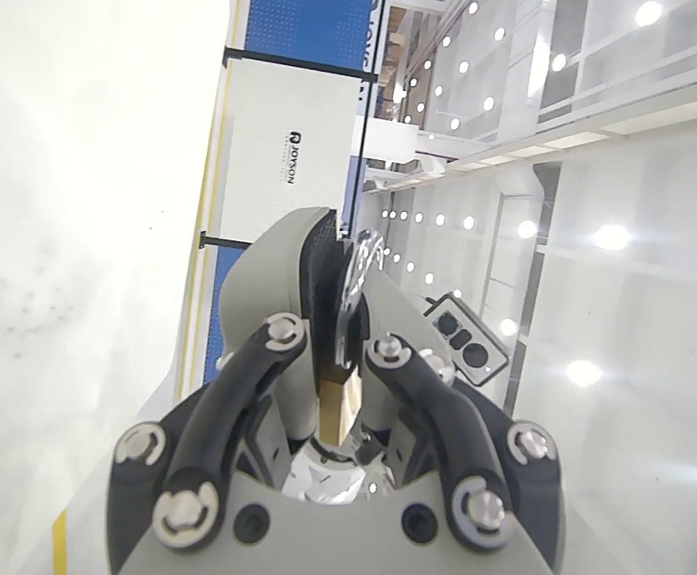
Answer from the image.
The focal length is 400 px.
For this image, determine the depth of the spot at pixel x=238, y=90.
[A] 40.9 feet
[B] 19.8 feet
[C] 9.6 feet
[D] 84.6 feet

C

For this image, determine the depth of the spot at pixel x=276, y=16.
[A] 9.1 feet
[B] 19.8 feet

A

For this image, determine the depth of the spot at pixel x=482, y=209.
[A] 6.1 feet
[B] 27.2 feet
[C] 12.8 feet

B

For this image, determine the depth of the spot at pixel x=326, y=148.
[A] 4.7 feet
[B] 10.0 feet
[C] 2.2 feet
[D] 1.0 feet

B

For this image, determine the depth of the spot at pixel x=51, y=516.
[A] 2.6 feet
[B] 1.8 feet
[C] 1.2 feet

C

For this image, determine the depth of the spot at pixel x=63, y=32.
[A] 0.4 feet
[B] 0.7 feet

B

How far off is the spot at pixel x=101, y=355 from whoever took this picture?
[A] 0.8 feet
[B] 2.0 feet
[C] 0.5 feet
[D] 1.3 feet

D

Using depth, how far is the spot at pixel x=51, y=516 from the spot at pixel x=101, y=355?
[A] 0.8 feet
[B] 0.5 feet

B

